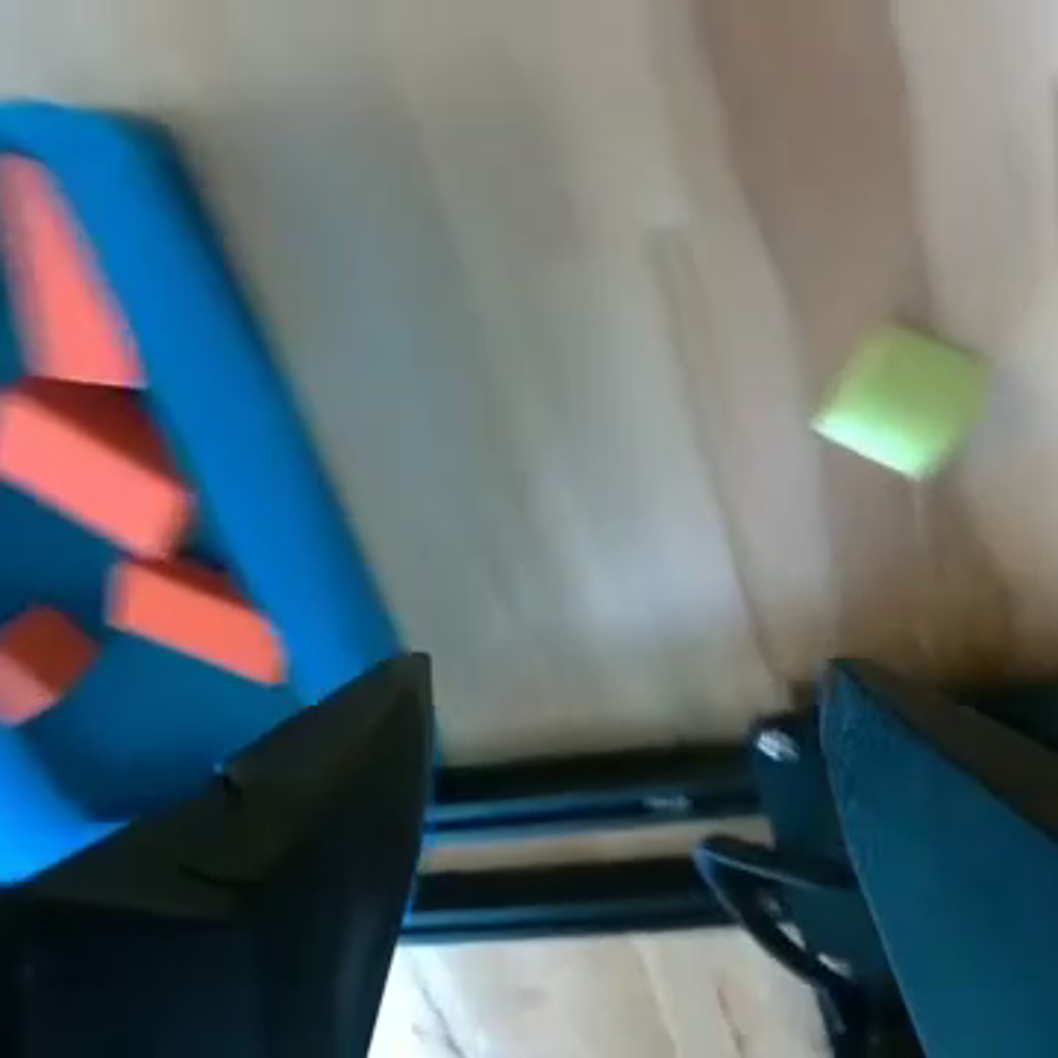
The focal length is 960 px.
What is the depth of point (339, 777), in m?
0.07
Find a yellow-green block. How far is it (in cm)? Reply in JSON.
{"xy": [900, 409], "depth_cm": 24.6}
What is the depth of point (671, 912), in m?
0.35
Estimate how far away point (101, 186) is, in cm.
21.8
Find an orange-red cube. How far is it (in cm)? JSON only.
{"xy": [66, 439], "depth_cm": 27.8}
